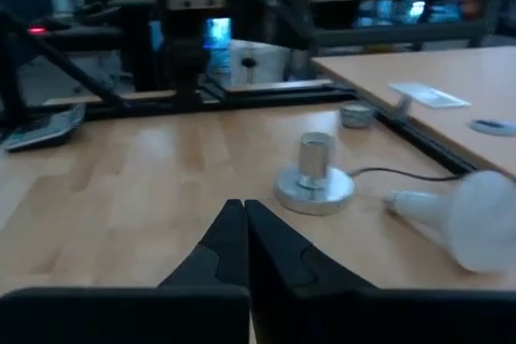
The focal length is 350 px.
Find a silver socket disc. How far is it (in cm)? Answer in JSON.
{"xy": [324, 200], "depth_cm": 41.3}
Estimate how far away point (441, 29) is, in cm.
217.7
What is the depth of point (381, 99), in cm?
77.0
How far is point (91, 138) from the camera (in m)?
0.656
